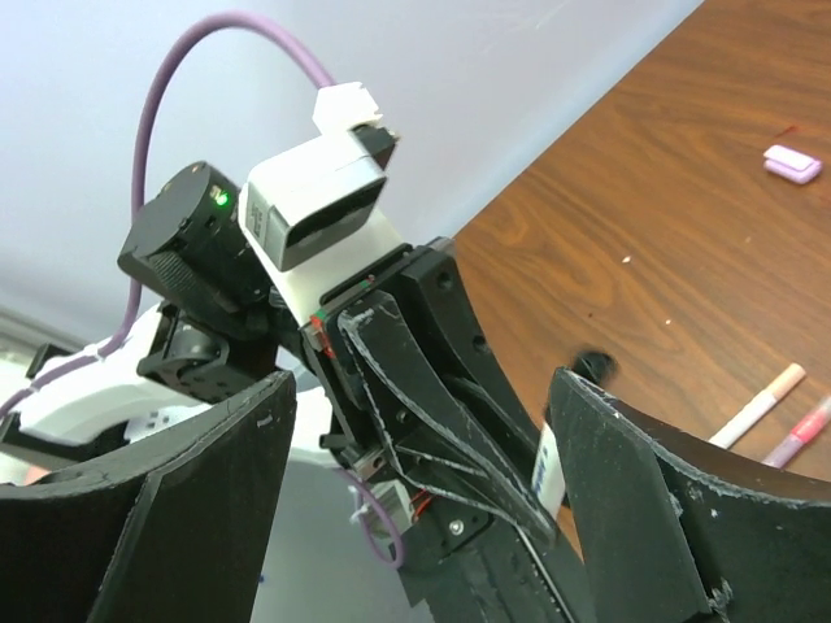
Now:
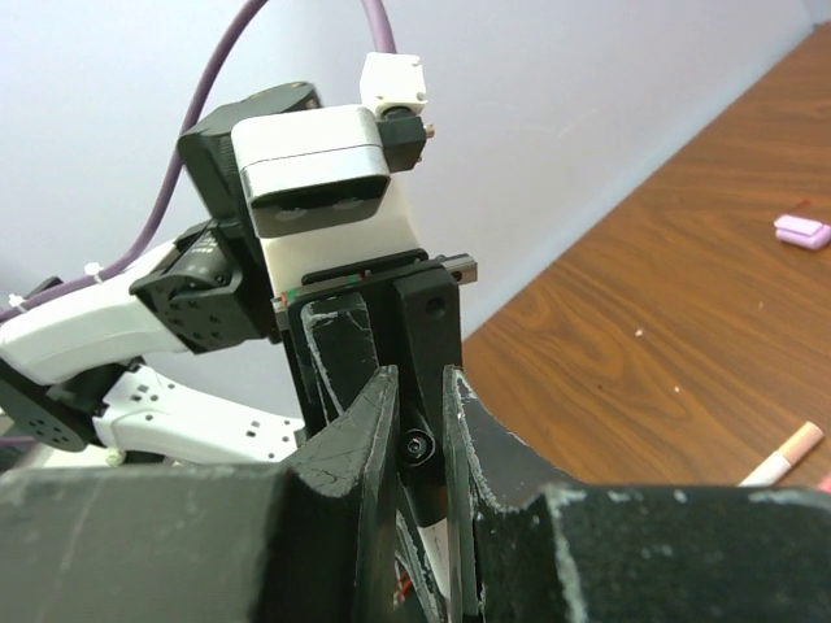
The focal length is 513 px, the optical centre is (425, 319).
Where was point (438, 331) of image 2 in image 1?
moved
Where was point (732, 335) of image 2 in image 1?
[721, 269]
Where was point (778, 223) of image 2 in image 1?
[768, 154]
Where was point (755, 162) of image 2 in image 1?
[740, 73]
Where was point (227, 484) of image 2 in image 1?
on the gripper
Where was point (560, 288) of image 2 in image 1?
[536, 202]
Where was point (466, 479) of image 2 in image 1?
on the gripper
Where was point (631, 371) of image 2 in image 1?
[621, 301]
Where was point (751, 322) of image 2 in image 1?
[738, 257]
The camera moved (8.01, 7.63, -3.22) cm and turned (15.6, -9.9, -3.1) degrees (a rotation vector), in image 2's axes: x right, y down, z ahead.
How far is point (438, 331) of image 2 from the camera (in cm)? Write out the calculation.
Same point in image 1: it moved, so can't triangulate
Depth by eye ≈ 18.3 cm
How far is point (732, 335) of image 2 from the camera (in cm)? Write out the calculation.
Same point in image 1: (721, 269)
Lens distortion: small
Corrected for the turn = (721, 269) rotated by (-15.6, 9.9, 3.1) degrees = (859, 434)
Disparity in x = 859 − 732 = 127 px
Pixels from centre = 859 − 425 = 434 px
Depth = (focal length × move right − pixels from centre × move ahead) / disparity = (513 × 8.01 − 434 × (-3.22)) / 127 = (4109.13 − (-1397.48)) / 127 = 5506.61 / 127 = 43.4 cm
